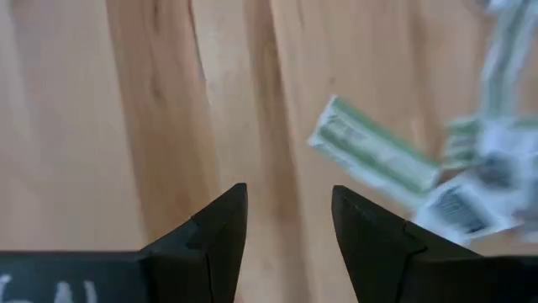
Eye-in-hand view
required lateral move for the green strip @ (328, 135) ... right
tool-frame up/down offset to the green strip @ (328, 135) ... up: 0.4 in
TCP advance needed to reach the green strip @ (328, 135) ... 2.3 in
